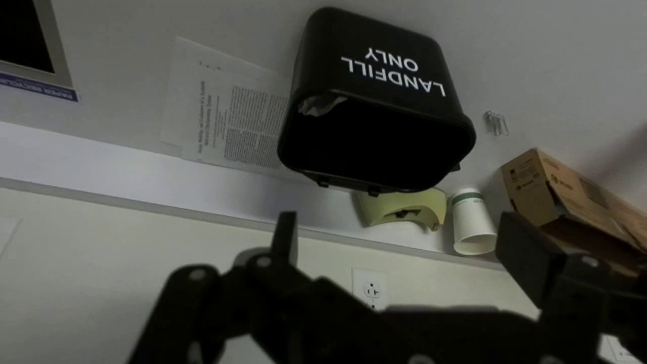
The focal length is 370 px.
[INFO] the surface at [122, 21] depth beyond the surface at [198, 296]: 34.6 cm
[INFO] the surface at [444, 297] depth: 75.3 cm
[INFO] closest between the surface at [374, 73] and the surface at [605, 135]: The surface at [374, 73]
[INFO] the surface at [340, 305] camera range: 8.8 cm
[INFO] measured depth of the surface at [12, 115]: 57.2 cm
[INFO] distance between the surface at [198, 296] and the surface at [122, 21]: 46.2 cm
